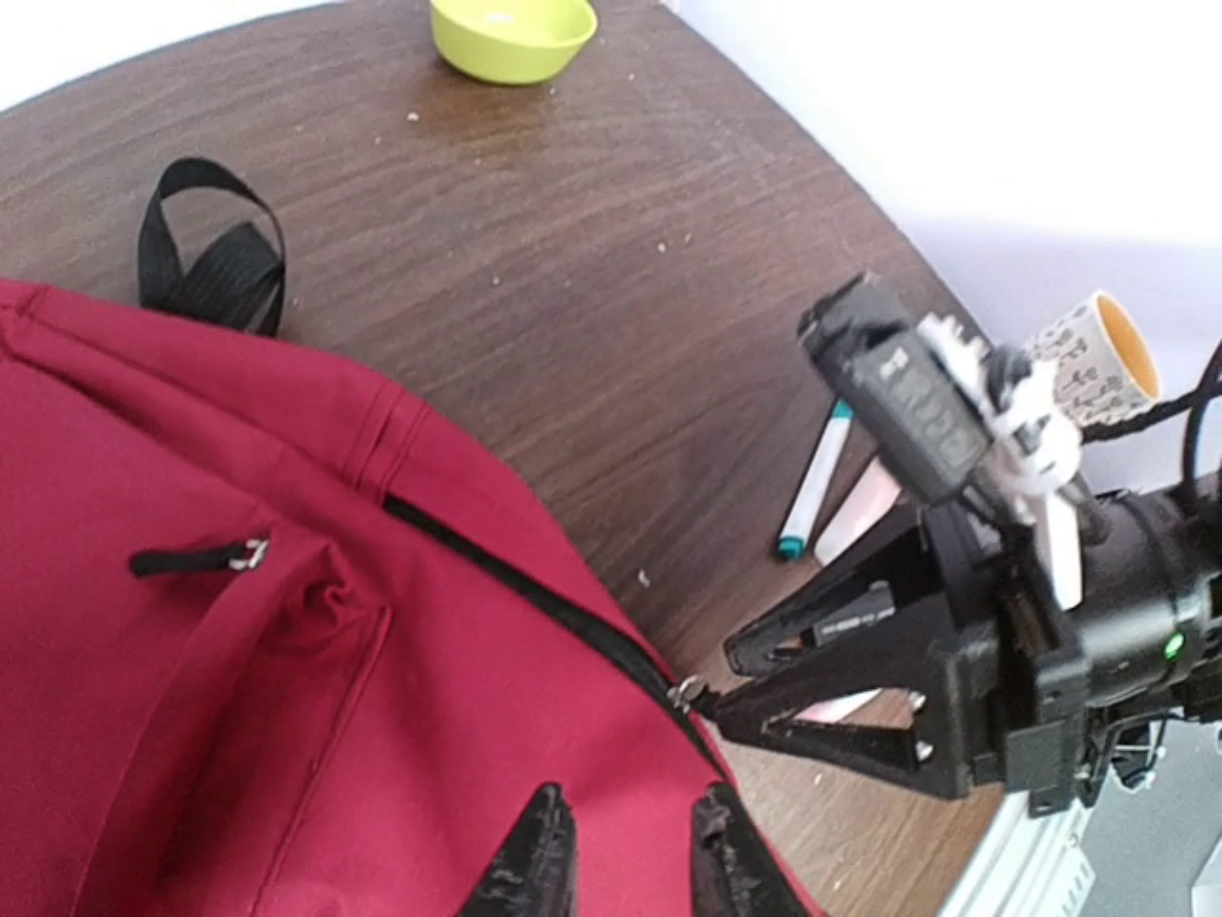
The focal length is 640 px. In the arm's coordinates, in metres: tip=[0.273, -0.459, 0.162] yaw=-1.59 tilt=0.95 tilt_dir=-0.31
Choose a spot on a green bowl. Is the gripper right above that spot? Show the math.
Green bowl: pixel (520, 42)
Where the gripper would land: (483, 786)
Offset right in the picture ≈ -0.041 m (as if seen from straight overhead; perspective puts the point's pixel right of the landing spot)
Offset up in the picture ≈ 0.379 m
Picture right, in the arm's axes = (cos(yaw), sin(yaw)) = (cos(-1.59), sin(-1.59)) = (-0.019, -1.000)
Picture up, in the arm's axes = (-sin(yaw), cos(yaw)) = (1.000, -0.019)
Move = offset right × picture right + offset up × picture up = -0.041 × (-0.019, -1.000) + 0.379 × (1.000, -0.019) = (0.380, 0.034) m
New position = tip + move = (0.273, -0.459) + (0.380, 0.034) = (0.653, -0.425) m
Length of the move = √(0.380² + 0.034²) = 0.382 m
Lined up (within 0.02 m)? 0.382 ≥ 0.02, so no
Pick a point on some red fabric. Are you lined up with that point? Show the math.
Red fabric: pixel (319, 734)
Where the gripper would land: (483, 786)
Offset right in the picture ≈ -0.059 m
Offset up in the picture ≈ 0.011 m
Picture right, in the arm's axes = (cos(yaw), sin(yaw)) = (cos(-1.59), sin(-1.59)) = (-0.019, -1.000)
Picture up, in the arm's axes = (-sin(yaw), cos(yaw)) = (1.000, -0.019)
Move = offset right × picture right + offset up × picture up = -0.059 × (-0.019, -1.000) + 0.011 × (1.000, -0.019) = (0.012, 0.059) m
New position = tip + move = (0.273, -0.459) + (0.012, 0.059) = (0.285, -0.400) m
Length of the move = √(0.012² + 0.059²) = 0.060 m
Lined up (within 0.02 m)? 0.060 ≥ 0.02, so no
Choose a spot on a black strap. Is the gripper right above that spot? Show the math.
Black strap: pixel (231, 287)
Where the gripper would land: (483, 786)
Offset right in the picture ≈ -0.126 m
Offset up in the picture ≈ 0.160 m
Picture right, in the arm's axes = (cos(yaw), sin(yaw)) = (cos(-1.59), sin(-1.59)) = (-0.019, -1.000)
Picture up, in the arm's axes = (-sin(yaw), cos(yaw)) = (1.000, -0.019)
Move = offset right × picture right + offset up × picture up = -0.126 × (-0.019, -1.000) + 0.160 × (1.000, -0.019) = (0.162, 0.123) m
New position = tip + move = (0.273, -0.459) + (0.162, 0.123) = (0.435, -0.336) m
Length of the move = √(0.162² + 0.123²) = 0.203 m
Lined up (within 0.02 m)? 0.203 ≥ 0.02, so no
